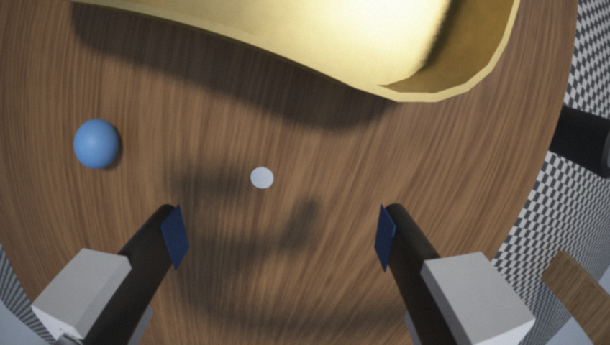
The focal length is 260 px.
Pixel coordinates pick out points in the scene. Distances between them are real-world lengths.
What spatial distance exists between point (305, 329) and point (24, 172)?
0.435 m

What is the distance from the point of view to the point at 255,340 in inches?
11.45

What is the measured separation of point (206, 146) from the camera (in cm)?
19.2

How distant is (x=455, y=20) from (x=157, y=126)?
0.248 metres

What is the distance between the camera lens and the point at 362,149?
0.195 meters

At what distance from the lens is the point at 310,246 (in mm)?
229

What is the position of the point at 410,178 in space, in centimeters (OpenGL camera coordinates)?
(8.9, -0.5, -20.5)

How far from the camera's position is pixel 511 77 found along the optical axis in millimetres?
170

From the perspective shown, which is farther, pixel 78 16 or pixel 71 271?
pixel 78 16

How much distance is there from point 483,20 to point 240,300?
33.4 cm

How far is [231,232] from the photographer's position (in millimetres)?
222

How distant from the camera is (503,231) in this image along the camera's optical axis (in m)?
0.232

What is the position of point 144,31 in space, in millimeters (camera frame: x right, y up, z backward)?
(-128, 113, -155)

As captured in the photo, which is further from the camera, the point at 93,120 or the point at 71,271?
the point at 93,120

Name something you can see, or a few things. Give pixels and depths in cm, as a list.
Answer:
- coin [262,177]: 20.0 cm
- ball [96,144]: 15.2 cm

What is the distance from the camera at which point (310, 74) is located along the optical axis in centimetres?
17.4

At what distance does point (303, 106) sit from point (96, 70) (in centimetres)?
19.2

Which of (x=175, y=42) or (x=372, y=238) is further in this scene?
(x=372, y=238)
